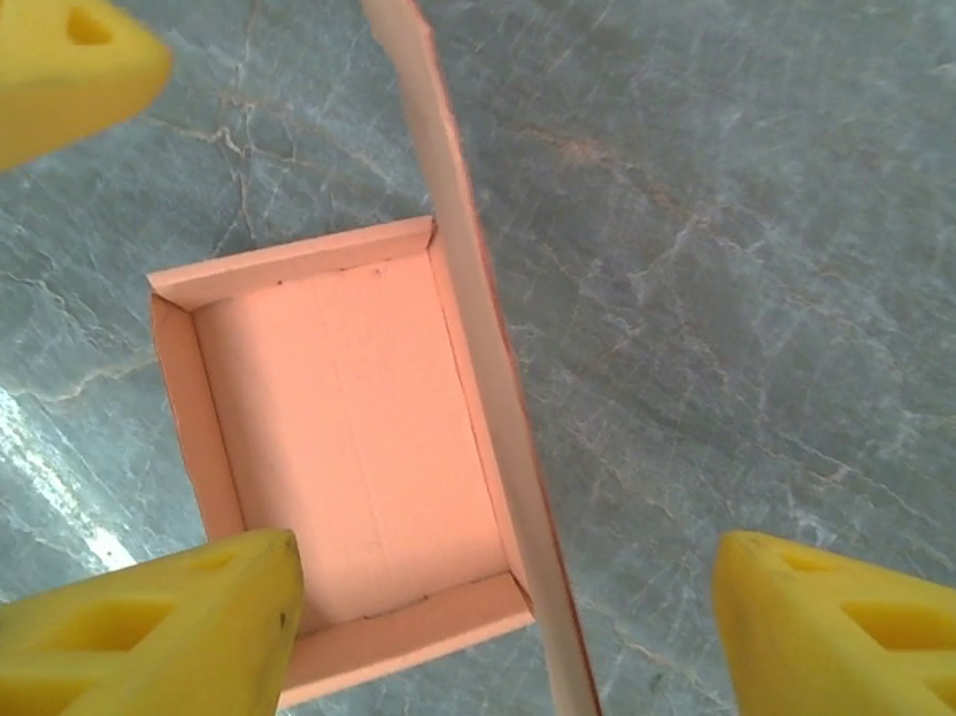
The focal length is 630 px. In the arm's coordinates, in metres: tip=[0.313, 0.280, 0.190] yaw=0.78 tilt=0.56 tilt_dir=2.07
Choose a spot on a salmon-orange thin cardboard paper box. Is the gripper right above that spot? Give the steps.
Salmon-orange thin cardboard paper box: at (340, 373)
Where the gripper would land: (436, 439)
Error right in the picture ≈ -0.040 m
Error up in the picture ≈ 0.028 m
Picture right, in the arm's axes = (cos(yaw), sin(yaw)) = (cos(0.78), sin(0.78)) = (0.711, 0.703)
Picture up, in the arm's axes = (-sin(yaw), cos(yaw)) = (-0.703, 0.711)
Move = error right × picture right + error up × picture up = -0.040 × (0.711, 0.703) + 0.028 × (-0.703, 0.711) = (-0.048, -0.008) m
Target = tip + move = (0.313, 0.280) + (-0.048, -0.008) = (0.265, 0.272) m
Length of the move = √((-0.048)² + (-0.008)²) = 0.049 m
Lined up (within 0.02 m)? 0.049 ≥ 0.02, so no
